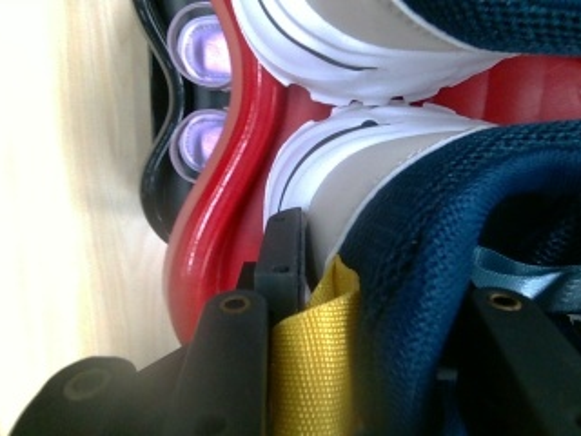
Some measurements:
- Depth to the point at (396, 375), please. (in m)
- Approximately 0.067 m.
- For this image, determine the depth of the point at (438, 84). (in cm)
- Maybe 12.1 cm.
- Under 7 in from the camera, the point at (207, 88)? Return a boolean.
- false
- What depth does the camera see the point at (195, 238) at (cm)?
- The camera is 14.6 cm from the point at (195, 238).
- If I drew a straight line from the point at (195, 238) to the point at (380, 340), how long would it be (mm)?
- Looks like 93 mm.
